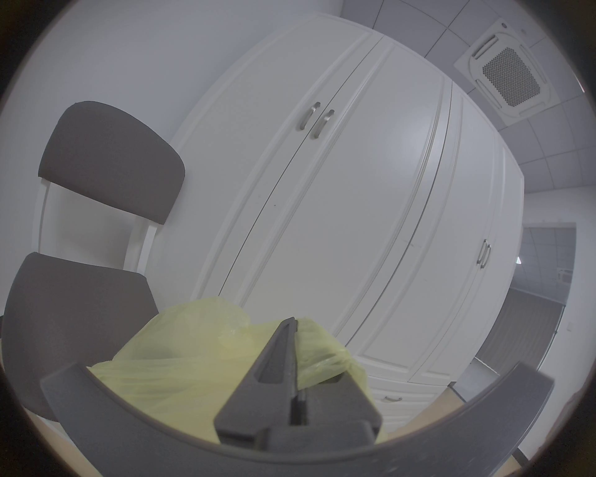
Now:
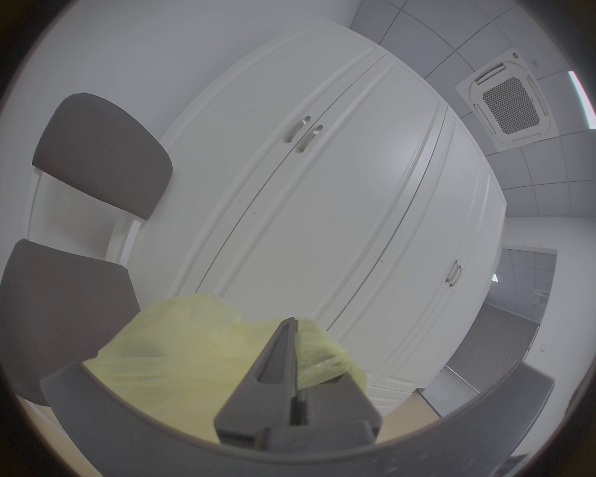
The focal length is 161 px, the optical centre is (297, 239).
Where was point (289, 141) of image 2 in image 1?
[301, 128]
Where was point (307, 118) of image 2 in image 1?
[317, 105]
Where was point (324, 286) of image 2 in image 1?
[355, 277]
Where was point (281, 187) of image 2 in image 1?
[300, 176]
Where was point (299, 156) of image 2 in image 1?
[314, 143]
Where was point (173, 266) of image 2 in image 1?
[193, 270]
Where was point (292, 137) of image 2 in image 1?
[304, 124]
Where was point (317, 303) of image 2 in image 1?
[348, 296]
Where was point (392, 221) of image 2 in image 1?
[418, 202]
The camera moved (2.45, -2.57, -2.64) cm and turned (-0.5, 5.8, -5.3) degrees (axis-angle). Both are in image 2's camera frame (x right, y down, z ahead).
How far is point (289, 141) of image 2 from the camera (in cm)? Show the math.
Match in image 1: (301, 128)
Lens distortion: too large to triangulate
Depth ≈ 40.6 cm
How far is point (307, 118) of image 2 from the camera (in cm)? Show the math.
Match in image 1: (317, 105)
Lens distortion: too large to triangulate
Depth ≈ 40.2 cm
